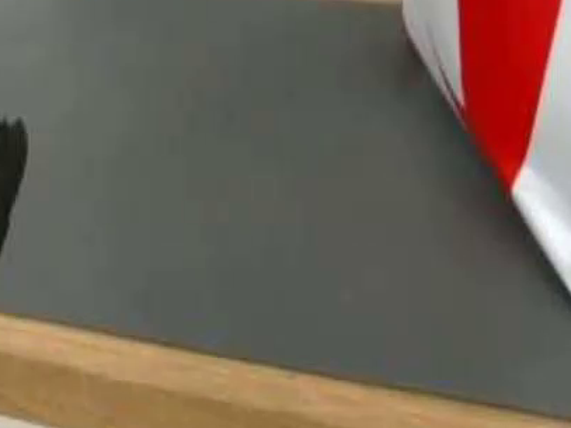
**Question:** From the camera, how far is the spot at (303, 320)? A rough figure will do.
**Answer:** Around 25 centimeters

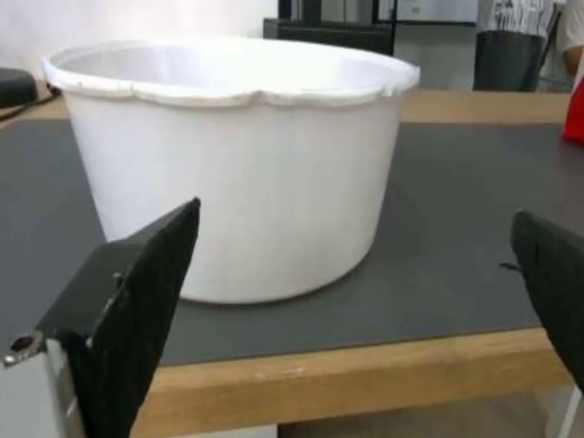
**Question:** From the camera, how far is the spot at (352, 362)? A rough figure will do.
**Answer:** Around 21 centimeters

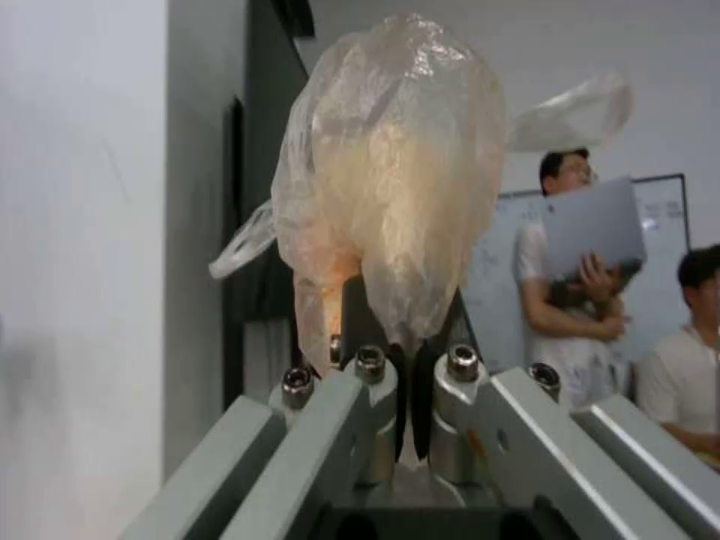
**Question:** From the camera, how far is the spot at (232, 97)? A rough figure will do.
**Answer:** Around 102 centimeters

